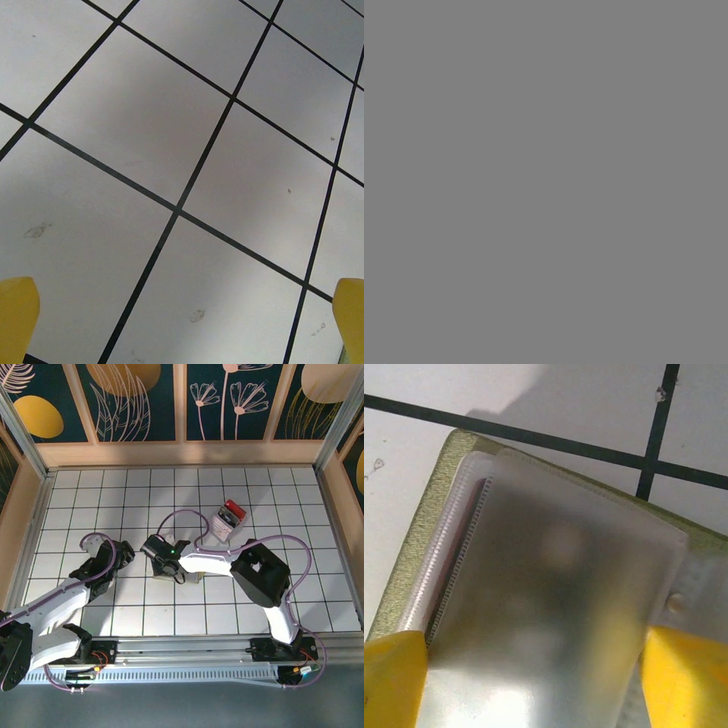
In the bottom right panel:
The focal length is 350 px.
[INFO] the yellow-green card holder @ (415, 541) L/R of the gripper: Left
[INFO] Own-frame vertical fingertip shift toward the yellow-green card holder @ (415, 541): Up
